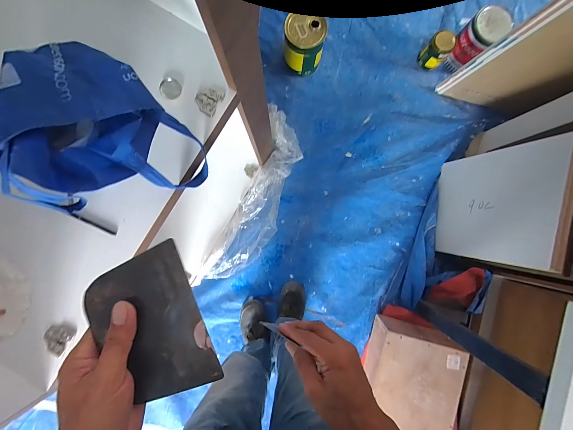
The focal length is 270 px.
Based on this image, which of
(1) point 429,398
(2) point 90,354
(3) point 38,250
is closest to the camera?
(2) point 90,354

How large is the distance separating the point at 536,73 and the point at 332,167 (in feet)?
2.530

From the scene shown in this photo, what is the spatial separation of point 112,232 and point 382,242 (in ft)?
3.311

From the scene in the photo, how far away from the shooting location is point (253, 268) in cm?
115.3

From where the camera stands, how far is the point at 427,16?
1230mm

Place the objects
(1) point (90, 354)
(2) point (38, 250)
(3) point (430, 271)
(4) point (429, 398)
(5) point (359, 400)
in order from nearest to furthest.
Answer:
(1) point (90, 354)
(5) point (359, 400)
(2) point (38, 250)
(4) point (429, 398)
(3) point (430, 271)

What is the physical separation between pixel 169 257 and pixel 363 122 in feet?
3.723

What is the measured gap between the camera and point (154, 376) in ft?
0.853

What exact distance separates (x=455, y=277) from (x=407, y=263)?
184mm

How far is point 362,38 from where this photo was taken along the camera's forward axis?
1209 mm

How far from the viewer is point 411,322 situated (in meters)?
1.103

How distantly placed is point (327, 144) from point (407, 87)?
45.5 centimetres

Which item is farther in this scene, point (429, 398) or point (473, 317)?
point (473, 317)

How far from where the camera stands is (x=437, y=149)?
1.198 metres

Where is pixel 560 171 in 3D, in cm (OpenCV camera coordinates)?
(77.5, -12.3, 75.6)

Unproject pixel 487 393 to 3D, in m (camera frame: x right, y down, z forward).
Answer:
(0.735, 0.654, 0.978)

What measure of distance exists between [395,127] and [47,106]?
46.64 inches

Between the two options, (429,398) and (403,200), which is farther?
(403,200)

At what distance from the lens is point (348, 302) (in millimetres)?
1160

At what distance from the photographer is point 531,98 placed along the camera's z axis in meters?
1.007

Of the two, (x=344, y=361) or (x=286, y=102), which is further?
(x=286, y=102)

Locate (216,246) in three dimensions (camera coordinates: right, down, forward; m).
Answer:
(-0.294, 0.130, 1.125)

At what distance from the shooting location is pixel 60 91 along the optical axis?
0.382 metres
